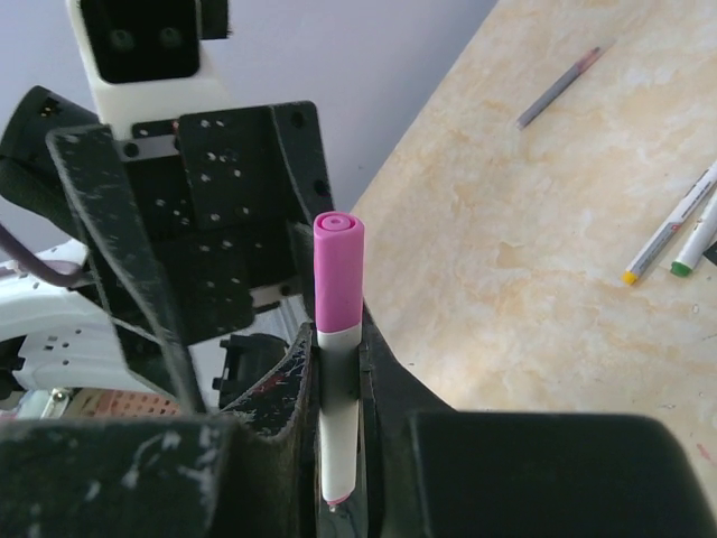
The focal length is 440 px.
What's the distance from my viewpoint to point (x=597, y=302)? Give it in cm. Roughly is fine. 35 cm
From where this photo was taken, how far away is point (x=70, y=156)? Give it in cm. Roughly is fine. 15 cm
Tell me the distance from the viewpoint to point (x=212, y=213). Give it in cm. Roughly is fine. 19 cm
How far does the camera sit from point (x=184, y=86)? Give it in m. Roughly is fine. 0.18 m
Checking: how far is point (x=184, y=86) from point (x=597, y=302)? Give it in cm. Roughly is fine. 33 cm
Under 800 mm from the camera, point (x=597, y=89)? yes
